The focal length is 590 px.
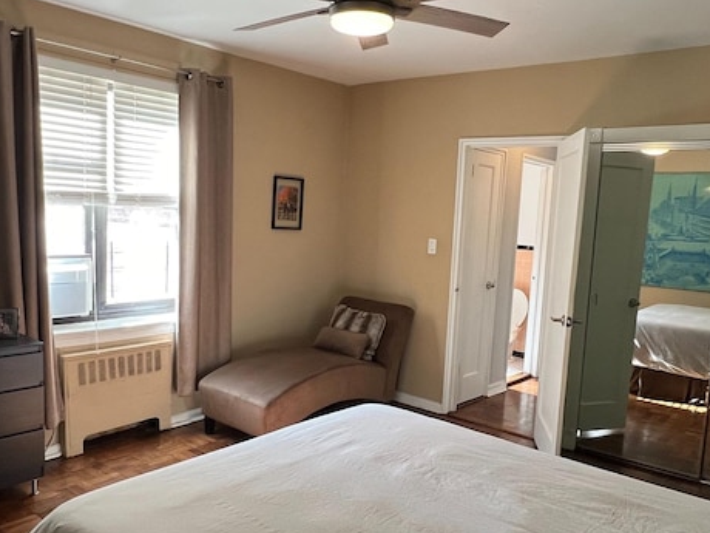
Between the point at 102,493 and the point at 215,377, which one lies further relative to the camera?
the point at 215,377

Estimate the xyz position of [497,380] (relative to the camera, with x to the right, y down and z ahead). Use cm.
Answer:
(126, 101, 520)

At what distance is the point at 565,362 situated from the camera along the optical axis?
3441 millimetres

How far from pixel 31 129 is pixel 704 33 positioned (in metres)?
3.55

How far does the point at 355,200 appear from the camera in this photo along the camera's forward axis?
5026 mm

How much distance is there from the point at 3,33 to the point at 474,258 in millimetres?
3318

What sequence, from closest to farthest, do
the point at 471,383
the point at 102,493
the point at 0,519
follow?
the point at 102,493
the point at 0,519
the point at 471,383

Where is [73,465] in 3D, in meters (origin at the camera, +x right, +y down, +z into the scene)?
(-1.61, 1.14, 3.39)

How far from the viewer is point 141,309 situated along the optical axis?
3852mm

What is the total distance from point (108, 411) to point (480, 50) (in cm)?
318

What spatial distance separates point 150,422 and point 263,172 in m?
1.92

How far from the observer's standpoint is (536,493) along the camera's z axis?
193cm

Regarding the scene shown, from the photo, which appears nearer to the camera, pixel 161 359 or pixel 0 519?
pixel 0 519

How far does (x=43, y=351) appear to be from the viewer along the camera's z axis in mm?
3124

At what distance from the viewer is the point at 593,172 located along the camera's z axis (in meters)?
3.75

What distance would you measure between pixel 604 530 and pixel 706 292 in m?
2.16

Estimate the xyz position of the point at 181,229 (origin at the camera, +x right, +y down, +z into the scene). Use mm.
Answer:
(-1125, -238, 3880)

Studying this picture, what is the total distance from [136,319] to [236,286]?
76 centimetres

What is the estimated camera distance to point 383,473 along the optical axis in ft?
6.69

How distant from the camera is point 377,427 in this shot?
2489 mm

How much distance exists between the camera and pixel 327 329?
4500 mm

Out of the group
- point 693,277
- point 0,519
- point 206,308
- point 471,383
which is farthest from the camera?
point 471,383

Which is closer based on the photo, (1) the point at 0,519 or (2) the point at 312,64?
(1) the point at 0,519
